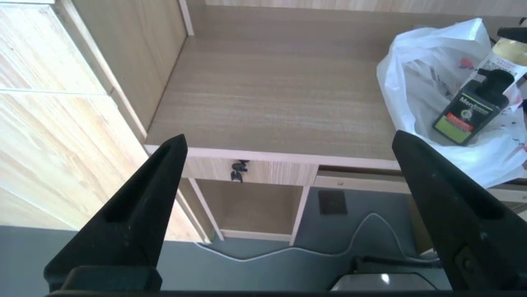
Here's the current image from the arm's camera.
The bag sits fifty-eight centimetres from the camera.
From the image, the width of the bottle @ 480,100 is estimated at six centimetres.
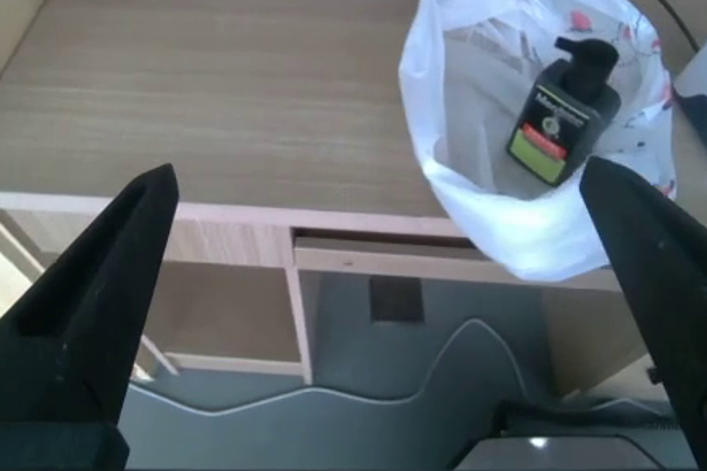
The bottle sits forty-two centimetres from the camera.
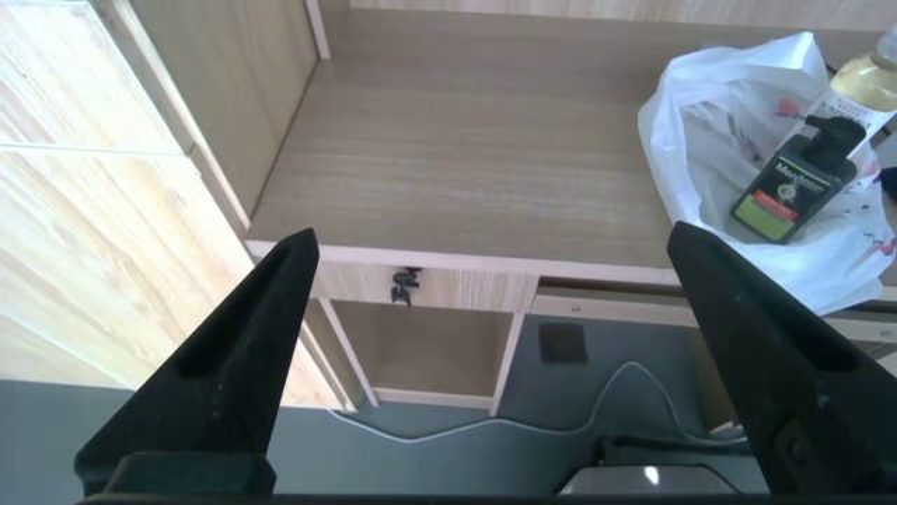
The bottle @ 808,173 sits forty-three centimetres from the camera.
